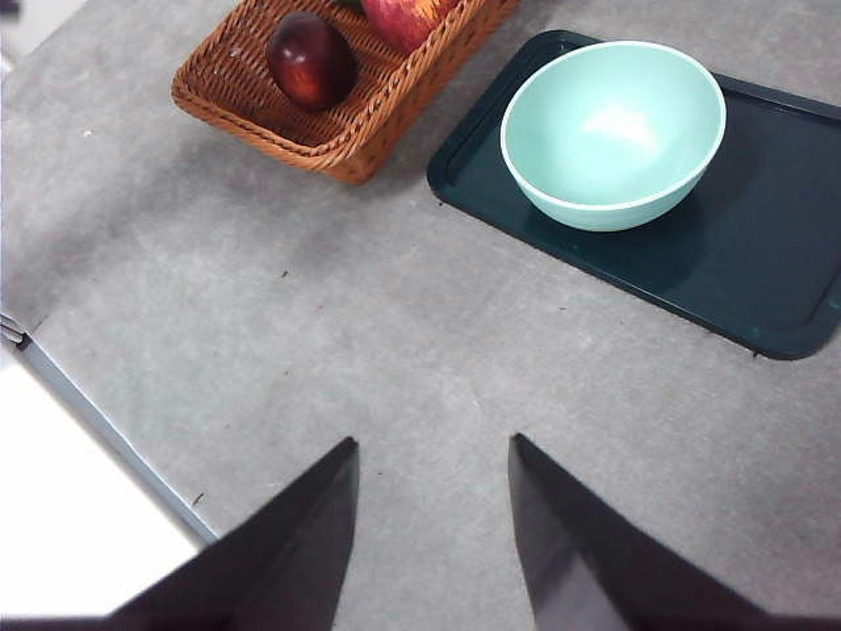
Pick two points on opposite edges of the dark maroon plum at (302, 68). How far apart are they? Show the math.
Real size ~ 6.0 cm
Opposite edges: (281, 90), (339, 33)
Size in pixels = sqrt((339 - 281)**2 + (90 - 33)**2) = 81 px
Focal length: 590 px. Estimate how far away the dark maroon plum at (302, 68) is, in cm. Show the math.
Distance = focal length * real size / size in pixels = 590 * 6.0 / 81 = 43.7 cm
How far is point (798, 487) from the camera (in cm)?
28.1
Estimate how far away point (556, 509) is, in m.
0.09
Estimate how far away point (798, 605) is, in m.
0.26
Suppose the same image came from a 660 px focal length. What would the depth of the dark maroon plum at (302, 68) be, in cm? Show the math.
Distance = focal length * real size / size in pixels = 660 * 6.0 / 81 = 48.9 cm
